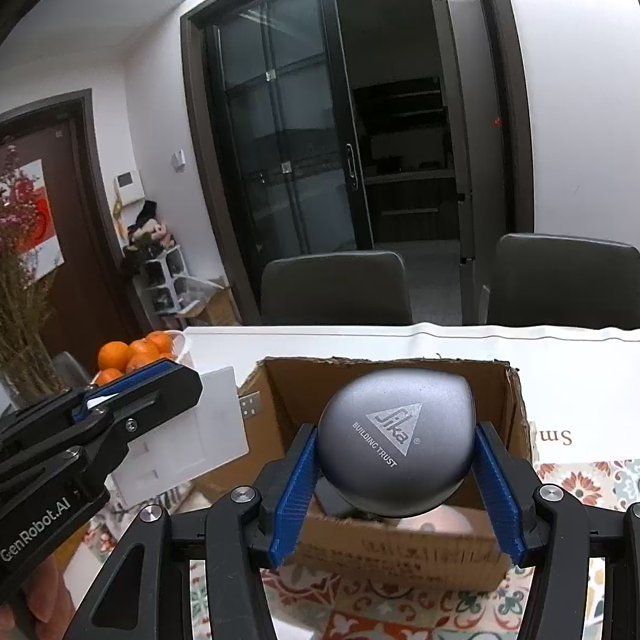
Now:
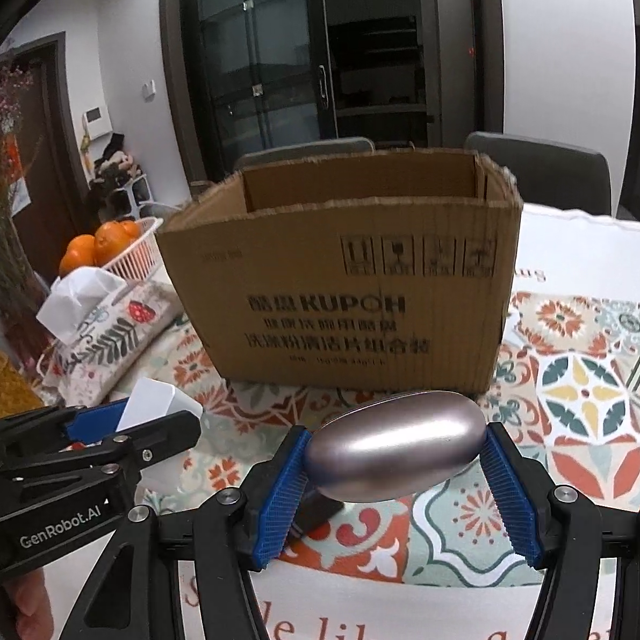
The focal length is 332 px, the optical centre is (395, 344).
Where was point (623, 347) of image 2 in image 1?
hidden
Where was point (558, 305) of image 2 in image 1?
[579, 477]
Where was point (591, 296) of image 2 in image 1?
[614, 460]
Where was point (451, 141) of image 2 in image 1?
[482, 218]
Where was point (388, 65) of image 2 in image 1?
[416, 129]
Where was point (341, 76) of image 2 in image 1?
[371, 142]
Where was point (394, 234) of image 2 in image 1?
[411, 539]
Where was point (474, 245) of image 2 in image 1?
[483, 545]
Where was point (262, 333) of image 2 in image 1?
[300, 550]
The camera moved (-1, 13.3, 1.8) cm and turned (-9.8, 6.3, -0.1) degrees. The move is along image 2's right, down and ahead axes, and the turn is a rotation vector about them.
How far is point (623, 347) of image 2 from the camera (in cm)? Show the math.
Same point in image 1: hidden, so can't triangulate
Depth by eye ≈ 27.2 cm
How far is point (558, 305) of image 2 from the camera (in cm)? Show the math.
Same point in image 1: (579, 477)
Lens distortion: too large to triangulate
Depth by eye ≈ 32.4 cm
